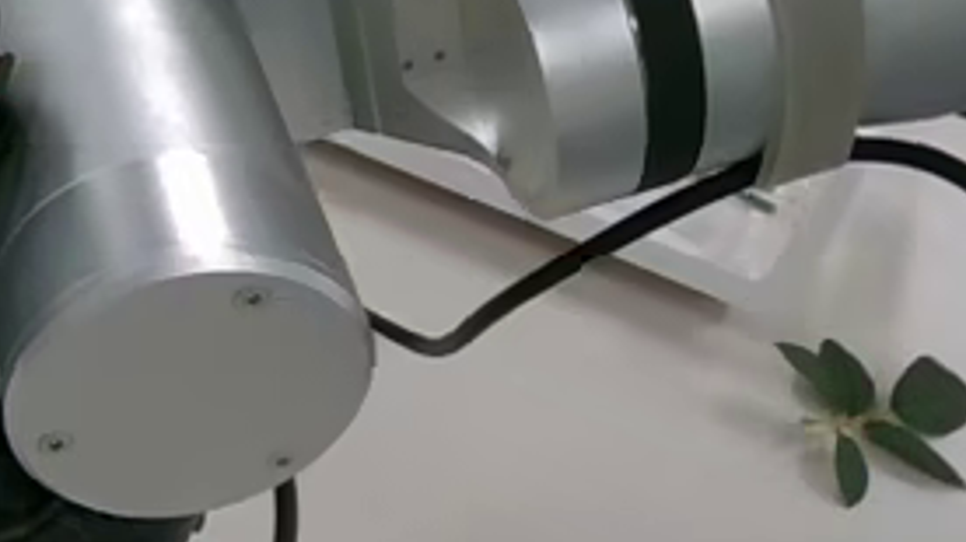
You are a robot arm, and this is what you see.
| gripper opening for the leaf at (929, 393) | 1.6 inches. |
